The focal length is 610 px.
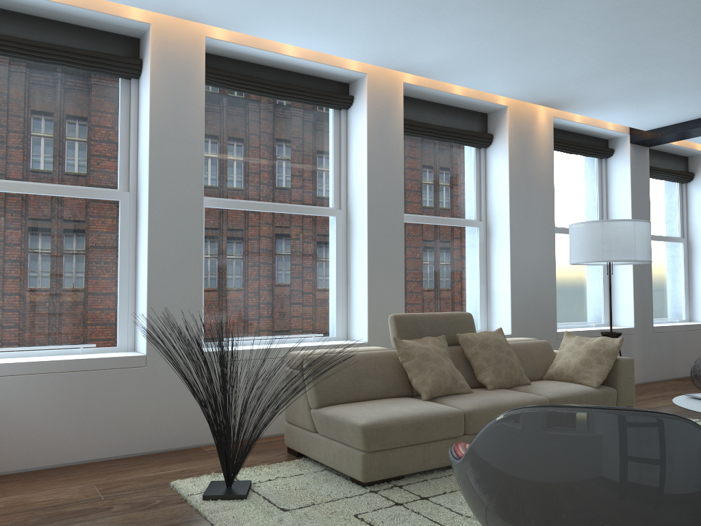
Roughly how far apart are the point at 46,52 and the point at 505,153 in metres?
4.23

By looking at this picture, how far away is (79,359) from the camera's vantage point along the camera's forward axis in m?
3.95

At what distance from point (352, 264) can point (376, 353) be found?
1329 millimetres

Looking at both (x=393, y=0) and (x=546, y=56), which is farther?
(x=546, y=56)

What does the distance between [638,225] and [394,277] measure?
7.05 ft

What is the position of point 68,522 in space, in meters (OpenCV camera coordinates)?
(-1.36, 1.25, 2.93)

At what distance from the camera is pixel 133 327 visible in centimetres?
446

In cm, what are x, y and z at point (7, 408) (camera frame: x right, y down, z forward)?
(-210, 89, 372)

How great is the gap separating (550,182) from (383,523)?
4672 mm

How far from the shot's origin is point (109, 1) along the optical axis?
12.9 feet

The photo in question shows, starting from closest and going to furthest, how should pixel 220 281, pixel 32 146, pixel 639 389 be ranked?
pixel 32 146
pixel 220 281
pixel 639 389

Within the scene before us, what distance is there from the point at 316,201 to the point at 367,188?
1.57ft

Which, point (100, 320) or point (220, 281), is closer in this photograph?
point (100, 320)

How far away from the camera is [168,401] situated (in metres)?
4.24

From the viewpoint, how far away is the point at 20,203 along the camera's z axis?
410 cm

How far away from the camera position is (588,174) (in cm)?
748

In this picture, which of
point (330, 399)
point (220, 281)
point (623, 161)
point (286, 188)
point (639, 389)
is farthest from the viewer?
point (623, 161)

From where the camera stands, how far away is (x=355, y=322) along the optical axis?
210 inches

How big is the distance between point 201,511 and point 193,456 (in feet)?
3.61

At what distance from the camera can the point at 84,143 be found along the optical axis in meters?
4.37

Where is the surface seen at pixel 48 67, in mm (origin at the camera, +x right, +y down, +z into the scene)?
(-2117, -1372, 4262)

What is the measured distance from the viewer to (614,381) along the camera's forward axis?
15.3 feet

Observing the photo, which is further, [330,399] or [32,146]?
[32,146]
